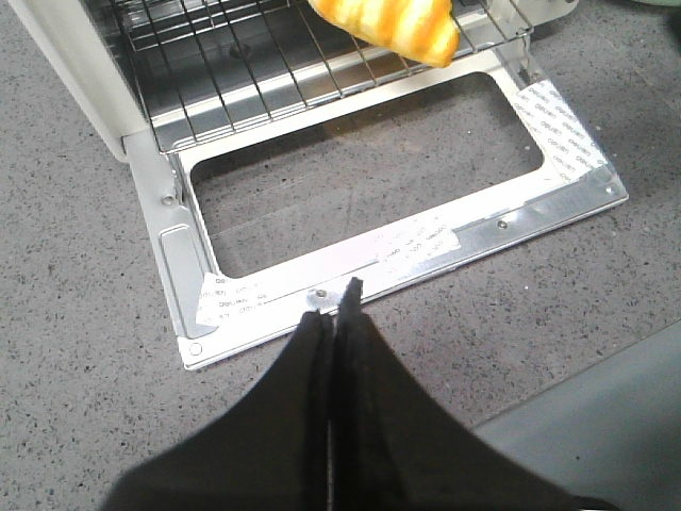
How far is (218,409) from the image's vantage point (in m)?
0.306

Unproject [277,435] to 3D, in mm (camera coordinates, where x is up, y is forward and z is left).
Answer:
(-27, 69, 8)

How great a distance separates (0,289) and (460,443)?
36.5cm

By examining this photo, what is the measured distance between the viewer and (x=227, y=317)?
0.294 m

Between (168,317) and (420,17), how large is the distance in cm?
24.0

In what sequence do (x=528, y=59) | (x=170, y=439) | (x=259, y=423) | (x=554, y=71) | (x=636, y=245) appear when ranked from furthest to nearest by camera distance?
(x=554, y=71), (x=528, y=59), (x=636, y=245), (x=170, y=439), (x=259, y=423)

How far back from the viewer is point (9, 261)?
0.354 m

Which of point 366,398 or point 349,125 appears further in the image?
point 349,125

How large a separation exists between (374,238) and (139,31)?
235 millimetres

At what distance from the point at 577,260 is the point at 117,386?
30.0 cm

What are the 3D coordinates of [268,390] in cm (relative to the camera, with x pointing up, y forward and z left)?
(-2.6, 8.4, 1.2)

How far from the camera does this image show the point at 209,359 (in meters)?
0.286

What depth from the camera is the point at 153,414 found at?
12.07 inches

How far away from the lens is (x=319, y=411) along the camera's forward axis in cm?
8.6

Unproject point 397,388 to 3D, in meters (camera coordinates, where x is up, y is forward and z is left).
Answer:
(-0.026, 0.086, -0.009)

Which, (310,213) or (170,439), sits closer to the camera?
(170,439)

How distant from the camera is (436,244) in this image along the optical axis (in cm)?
31.4

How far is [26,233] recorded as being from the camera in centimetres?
36.3

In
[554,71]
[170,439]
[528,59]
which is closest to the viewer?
[170,439]

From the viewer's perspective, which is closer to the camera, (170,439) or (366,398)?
(366,398)

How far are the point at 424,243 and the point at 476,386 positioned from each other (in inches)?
3.54

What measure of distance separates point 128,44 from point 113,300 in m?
0.184

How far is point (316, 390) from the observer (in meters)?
0.090
